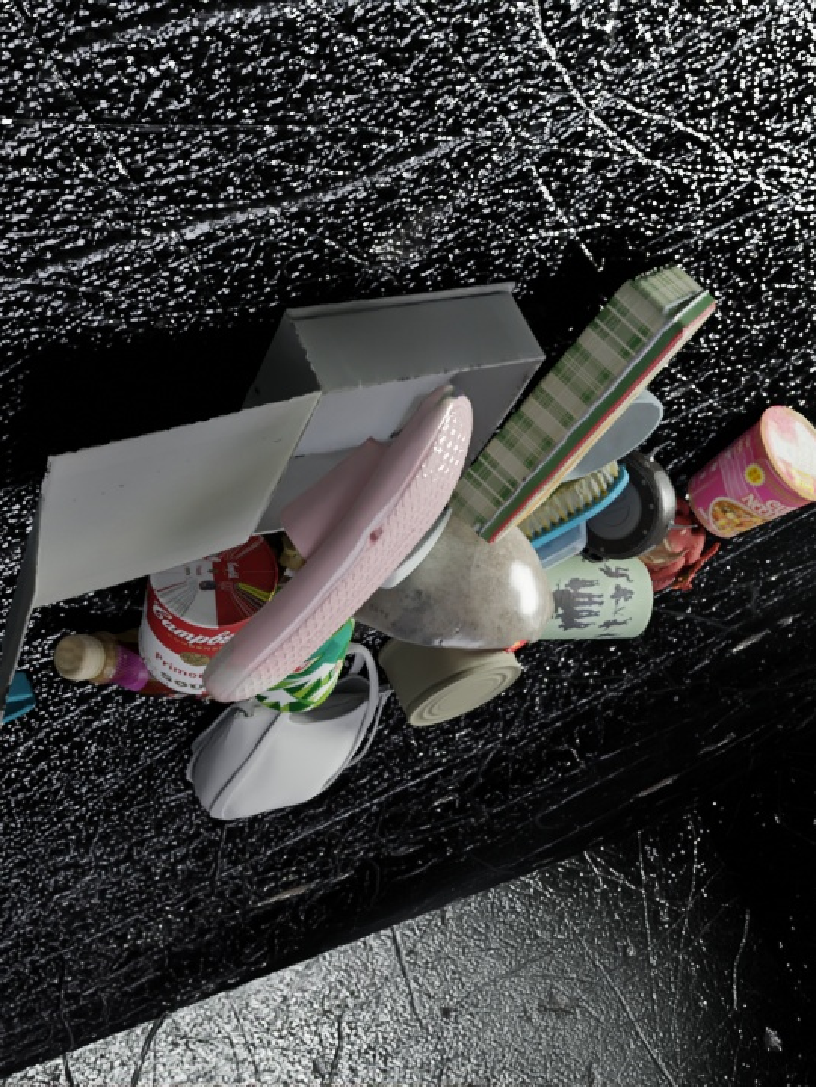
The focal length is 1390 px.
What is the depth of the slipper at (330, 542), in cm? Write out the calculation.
Opposite edges: (474, 412), (204, 681)
Actual span across the view ≈ 21.1 cm
Span in the image = √((474 - 204)² + (681 - 412)²) = 381 px
Distance from the camera = focal length × actual span / span in the image = 1390 × 21.1 / 381 = 77.0 cm
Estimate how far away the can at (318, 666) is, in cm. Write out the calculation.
Opposite edges: (260, 703), (355, 621)
Actual span across the view ≈ 10.1 cm
Span in the image = √((355 - 260)² + (703 - 621)²) = 125 px
Distance from the camera = focal length × actual span / span in the image = 1390 × 10.1 / 125 = 112.3 cm
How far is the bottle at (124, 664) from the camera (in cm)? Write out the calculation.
Opposite edges: (56, 670), (179, 694)
Actual span across the view ≈ 9.6 cm
Span in the image = √((179 - 56)² + (694 - 670)²) = 125 px
Distance from the camera = focal length × actual span / span in the image = 1390 × 9.6 / 125 = 106.8 cm
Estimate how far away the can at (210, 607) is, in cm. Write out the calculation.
Opposite edges: (262, 537), (156, 681)
Actual span across the view ≈ 12.6 cm
Span in the image = √((262 - 156)² + (681 - 537)²) = 179 px
Distance from the camera = focal length × actual span / span in the image = 1390 × 12.6 / 179 = 97.8 cm
